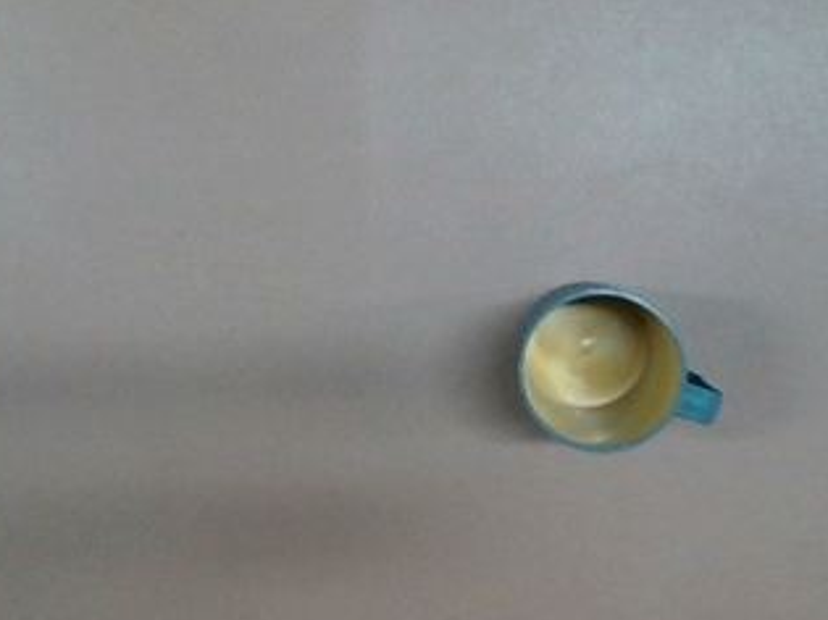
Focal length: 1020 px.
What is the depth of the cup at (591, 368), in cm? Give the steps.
True span ≈ 9.5 cm
Opposite edges: (520, 390), (679, 341)
Span in pixels = √((679 − 520)² + (390 − 341)²) = 166 px
Distance from the camera = focal length × true span / span in pixels = 1020 × 9.5 / 166 = 58.4 cm
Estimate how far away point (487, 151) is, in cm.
58.4
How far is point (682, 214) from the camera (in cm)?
58.3
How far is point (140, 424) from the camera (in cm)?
62.4
